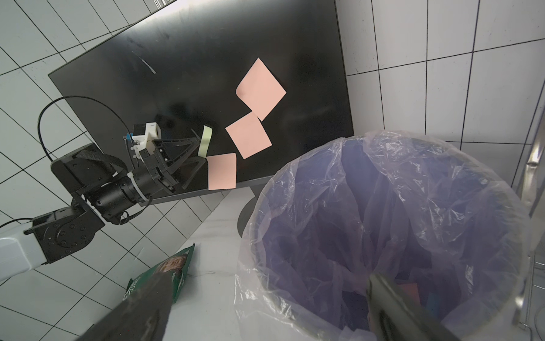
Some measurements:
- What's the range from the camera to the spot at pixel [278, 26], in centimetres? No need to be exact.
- 33 centimetres
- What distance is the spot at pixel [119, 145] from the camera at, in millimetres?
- 522 millimetres
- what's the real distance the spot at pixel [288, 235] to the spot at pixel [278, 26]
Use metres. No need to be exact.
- 0.31 metres
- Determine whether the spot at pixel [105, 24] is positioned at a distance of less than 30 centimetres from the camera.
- no
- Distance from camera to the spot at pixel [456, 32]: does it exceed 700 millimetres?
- no
